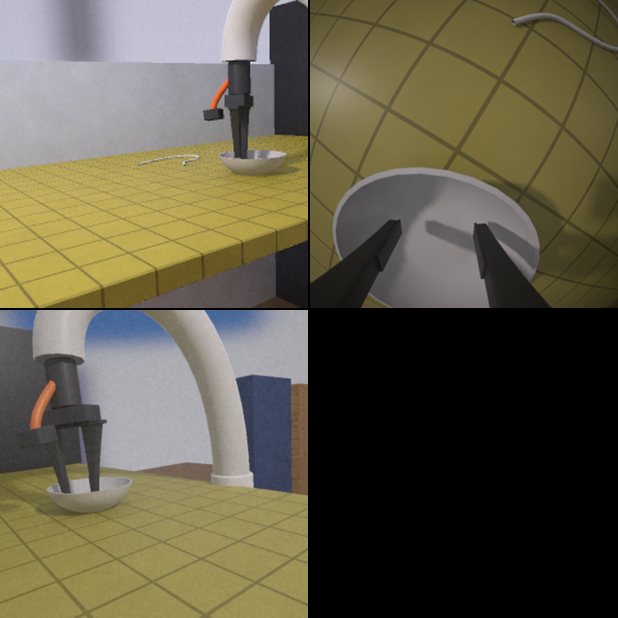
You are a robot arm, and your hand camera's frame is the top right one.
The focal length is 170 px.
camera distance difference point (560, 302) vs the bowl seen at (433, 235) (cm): 2.6
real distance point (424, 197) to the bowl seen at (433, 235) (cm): 3.5
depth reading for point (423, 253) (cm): 12.1
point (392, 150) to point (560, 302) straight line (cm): 30.1
